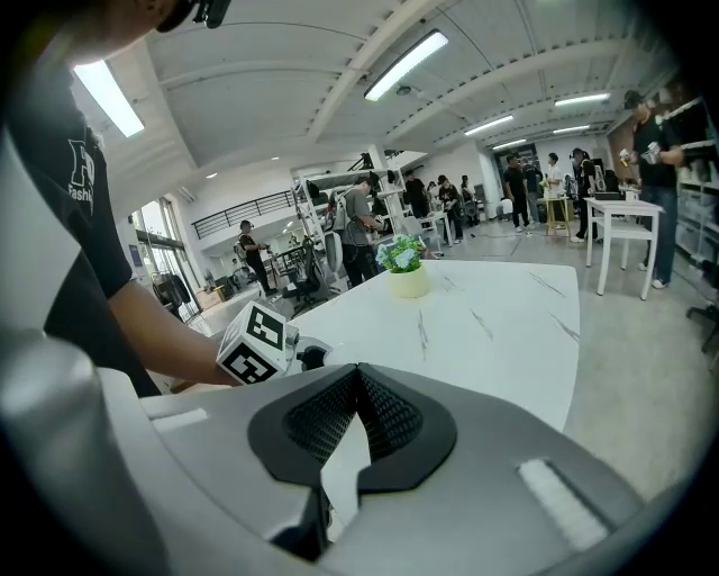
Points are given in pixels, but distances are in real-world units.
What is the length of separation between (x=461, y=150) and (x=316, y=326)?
656.9cm

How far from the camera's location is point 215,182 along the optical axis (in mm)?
4952

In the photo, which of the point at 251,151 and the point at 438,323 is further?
the point at 251,151

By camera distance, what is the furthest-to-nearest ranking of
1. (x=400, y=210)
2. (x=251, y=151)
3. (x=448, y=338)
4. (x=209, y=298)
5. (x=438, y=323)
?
(x=209, y=298), (x=400, y=210), (x=251, y=151), (x=438, y=323), (x=448, y=338)

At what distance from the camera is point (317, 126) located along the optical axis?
211.4 cm

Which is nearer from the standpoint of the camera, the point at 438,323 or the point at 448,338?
the point at 448,338

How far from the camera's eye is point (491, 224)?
4.289 metres

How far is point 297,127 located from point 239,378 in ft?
11.069

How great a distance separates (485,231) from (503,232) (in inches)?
22.91

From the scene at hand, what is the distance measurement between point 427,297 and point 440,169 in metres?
6.176

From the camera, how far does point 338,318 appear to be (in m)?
0.520

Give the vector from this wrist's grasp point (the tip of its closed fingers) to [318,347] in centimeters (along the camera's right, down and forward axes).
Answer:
(-6.7, 6.2, 17.2)

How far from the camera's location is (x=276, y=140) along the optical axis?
2.184 m

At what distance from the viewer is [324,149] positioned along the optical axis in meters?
2.773

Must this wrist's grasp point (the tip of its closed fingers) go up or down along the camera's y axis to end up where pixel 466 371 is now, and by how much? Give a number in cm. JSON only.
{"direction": "down", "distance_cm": 8.6}

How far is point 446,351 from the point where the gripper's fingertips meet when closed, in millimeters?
239

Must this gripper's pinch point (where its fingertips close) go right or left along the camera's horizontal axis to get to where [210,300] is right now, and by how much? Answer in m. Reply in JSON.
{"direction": "left", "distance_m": 5.000}

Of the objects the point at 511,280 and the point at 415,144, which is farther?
the point at 415,144

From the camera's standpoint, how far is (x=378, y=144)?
3165 mm

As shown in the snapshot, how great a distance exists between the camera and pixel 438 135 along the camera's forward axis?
3.689m

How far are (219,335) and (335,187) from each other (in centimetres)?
306.8

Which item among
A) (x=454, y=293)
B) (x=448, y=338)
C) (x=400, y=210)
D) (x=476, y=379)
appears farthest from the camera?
(x=400, y=210)

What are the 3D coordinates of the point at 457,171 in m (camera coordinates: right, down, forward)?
(3.143, -3.547, 4.508)

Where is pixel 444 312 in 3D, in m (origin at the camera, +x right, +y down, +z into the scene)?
(0.198, 0.075, 0.377)

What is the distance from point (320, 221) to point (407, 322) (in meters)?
2.404

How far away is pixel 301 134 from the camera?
2.331 meters

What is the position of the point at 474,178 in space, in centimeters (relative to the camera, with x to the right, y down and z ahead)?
(363.0, -327.3, 433.1)
